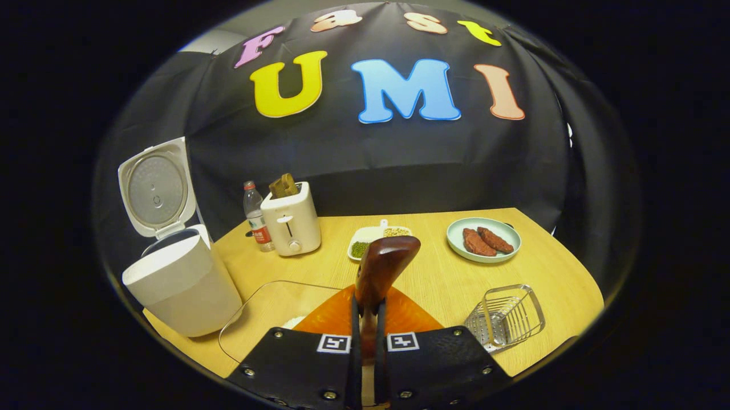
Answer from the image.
### The spot at pixel (390, 177) vs the bottle near (254, 216): is the first one farther from the camera?
(1) Yes (2) No
1

### Which object, the spot at pixel (421, 113) or the spot at pixel (512, 243), has more distance to the camera?
(1) the spot at pixel (512, 243) (2) the spot at pixel (421, 113)
2

### What's the distance from my viewpoint to the spot at pixel (345, 116)?
(1) 1057 mm (2) 526 mm (3) 746 mm
2

### Between the bottle near (254, 216) and the spot at pixel (345, 116), how far is it?
(1) 442 mm (2) 72 mm (3) 132 mm (4) 242 mm
1

### how far between the spot at pixel (390, 177) and the spot at pixel (421, 113)
(1) 174 mm (2) 271 mm
2

### I'd like the distance from the camera to the spot at pixel (236, 253).
(1) 340 mm (2) 483 mm
2

